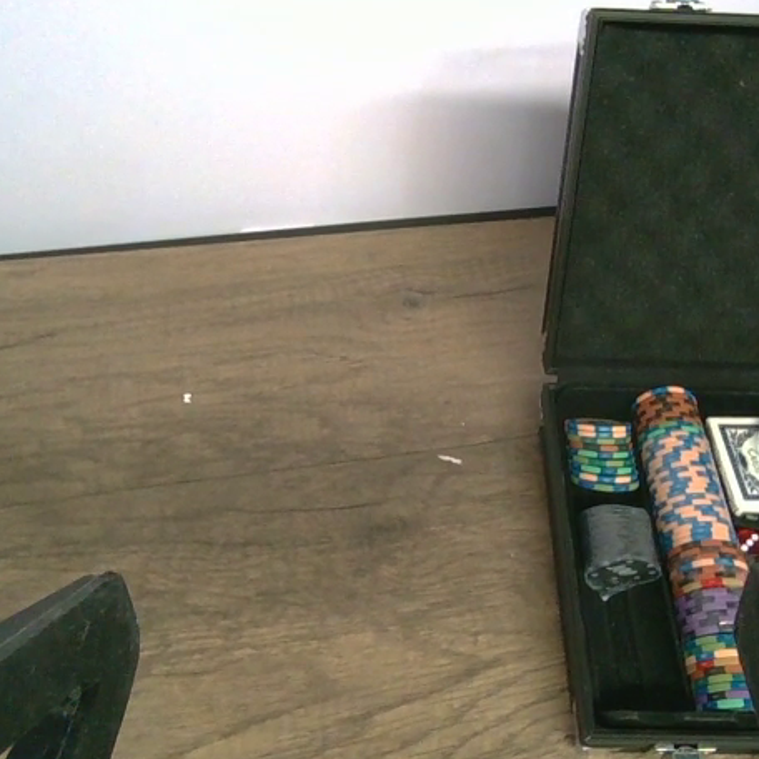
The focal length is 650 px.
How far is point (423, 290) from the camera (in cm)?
51.3
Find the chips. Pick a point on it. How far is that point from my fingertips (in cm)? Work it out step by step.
Where the fingertips would meet: pixel (436, 611), depth ≈ 9.5 cm
Chips: pixel (693, 518), depth ≈ 34.1 cm
Forward = object depth − fingertip depth = 34.1 − 9.5 = 24.6 cm
Right of the fingertips ≈ 13.6 cm
Down from the fingertips ≈ 4.1 cm
Total distance = √(forward² + right² + down²) = √(24.6² + 13.6² + 4.1²) = 28.4 cm
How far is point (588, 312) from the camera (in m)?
0.40
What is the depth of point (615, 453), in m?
0.38
